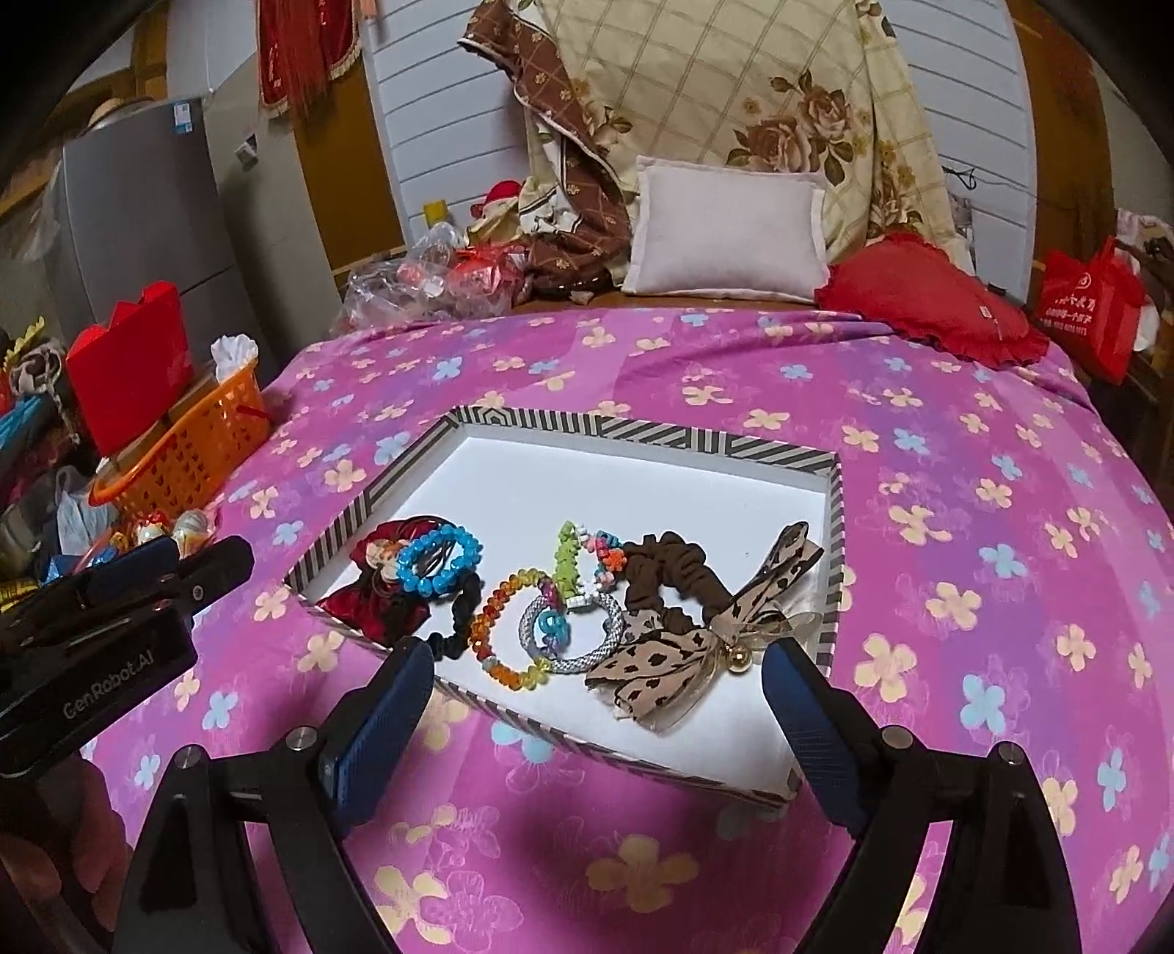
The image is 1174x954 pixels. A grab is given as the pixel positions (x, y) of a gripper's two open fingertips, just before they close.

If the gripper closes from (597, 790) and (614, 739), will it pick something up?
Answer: Yes

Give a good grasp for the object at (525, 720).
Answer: [[598, 792], [614, 739]]

